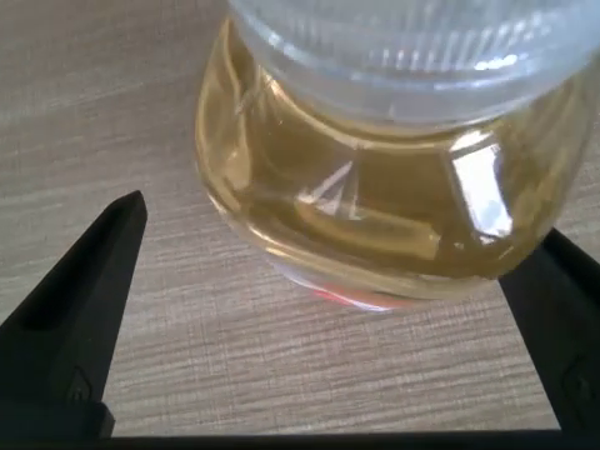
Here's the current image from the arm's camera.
**Question:** Depth reading at the point at (x=106, y=123), in cm? Digits only.
**Answer:** 22

**Question:** Say the depth of the point at (x=53, y=199). Give it in cm. Digits only.
**Answer:** 21

**Question:** The point at (x=451, y=305) is how far from the point at (x=53, y=199), in cm? Digits only.
**Answer:** 21

**Question:** Could you estimate how far the point at (x=270, y=288) is from the camera, in cm? Digits only.
**Answer:** 19

**Question:** distance camera the point at (x=178, y=353)
Give it in cm. Digits only.
**Answer:** 19

**Question:** Camera-to-point at (x=506, y=334) range, in cm? Digits only.
**Answer:** 17

**Question:** From where this photo was taken, how far away is the point at (x=199, y=410), in cm? Digits only.
**Answer:** 18

